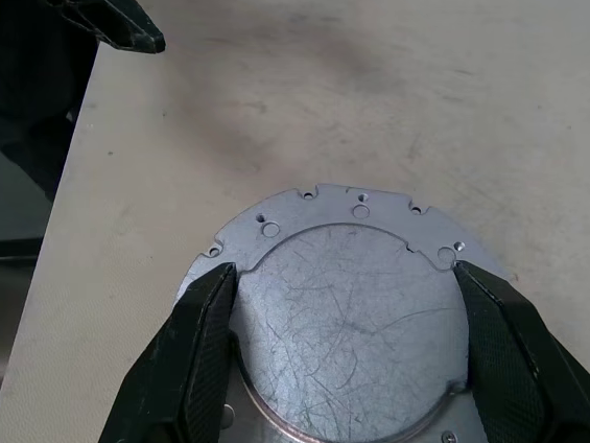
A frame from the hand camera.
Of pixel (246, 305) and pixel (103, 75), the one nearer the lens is pixel (246, 305).
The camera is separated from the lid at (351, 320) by ten centimetres.
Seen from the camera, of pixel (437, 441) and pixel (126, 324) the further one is pixel (126, 324).
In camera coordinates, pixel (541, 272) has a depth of fourteen centimetres.
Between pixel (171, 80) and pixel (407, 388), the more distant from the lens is pixel (171, 80).
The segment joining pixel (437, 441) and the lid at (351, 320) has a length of three centimetres.
